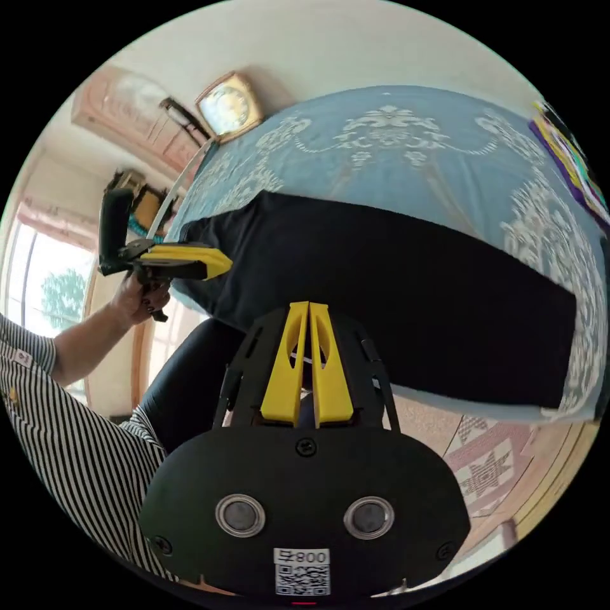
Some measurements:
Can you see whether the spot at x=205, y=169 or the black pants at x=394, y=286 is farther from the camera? spot at x=205, y=169
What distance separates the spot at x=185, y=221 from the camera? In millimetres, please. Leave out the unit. 463
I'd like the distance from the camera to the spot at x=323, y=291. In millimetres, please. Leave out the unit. 194
